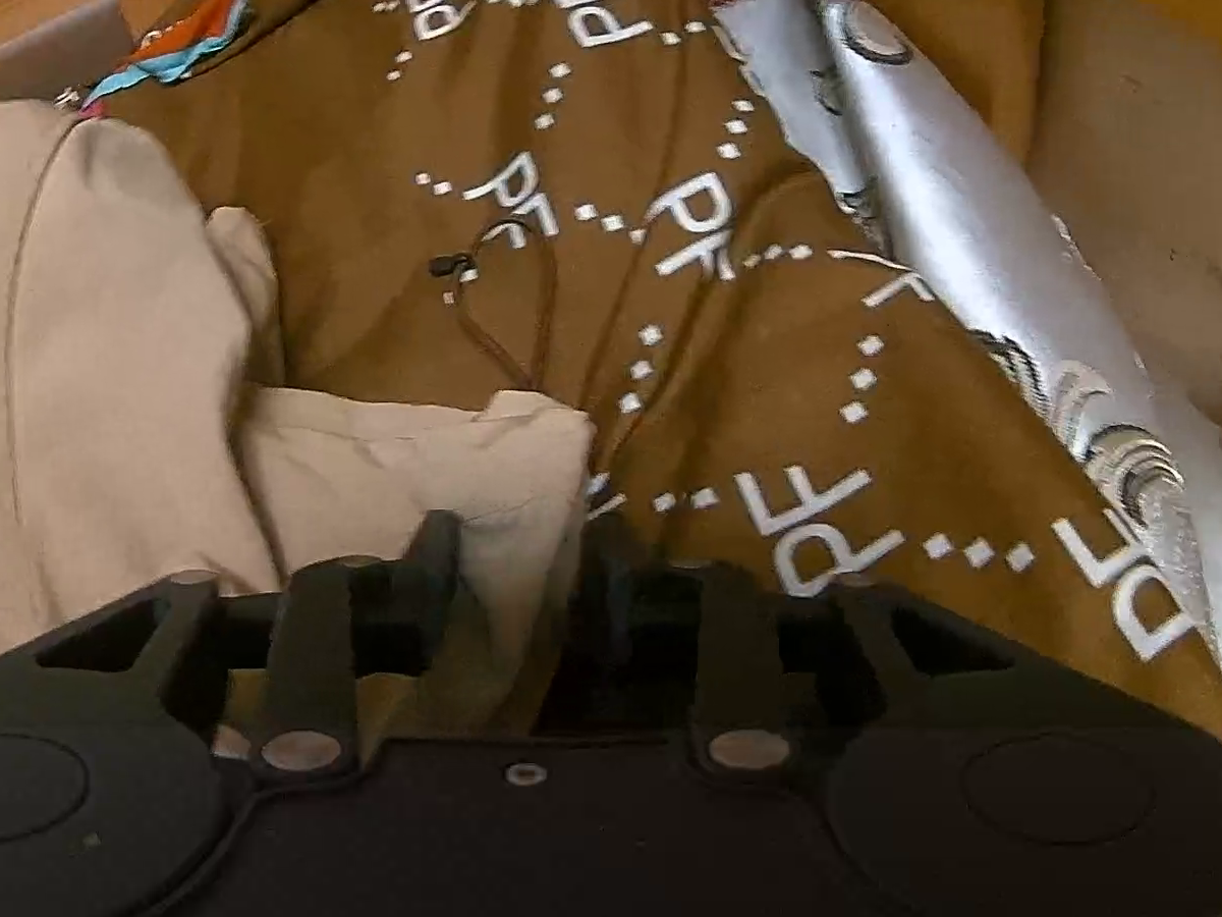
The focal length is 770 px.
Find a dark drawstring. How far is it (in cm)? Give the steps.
Location: (453, 264)
Edge pixels: (468, 335), (556, 282)
Apparent size = √((556 − 468)² + (335 − 282)²) = 103 px
Physical size ≈ 3.0 cm
Distance from the camera = focal length × physical size ÷ apparent size = 770 × 3.0 ÷ 103 = 22.4 cm
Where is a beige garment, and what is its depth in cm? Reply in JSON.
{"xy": [35, 434], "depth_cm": 15.6}
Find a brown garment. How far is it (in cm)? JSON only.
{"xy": [430, 70], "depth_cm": 26.6}
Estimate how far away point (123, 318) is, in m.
0.18
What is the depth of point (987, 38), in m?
0.20
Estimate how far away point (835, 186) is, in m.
0.23
